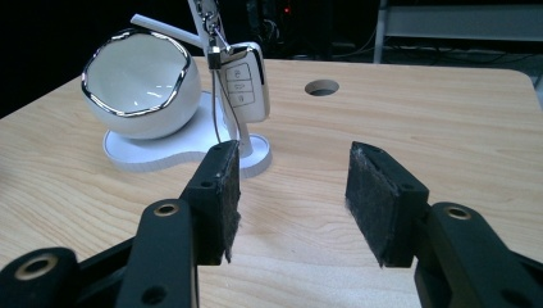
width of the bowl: 13.2 cm
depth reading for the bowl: 37.3 cm
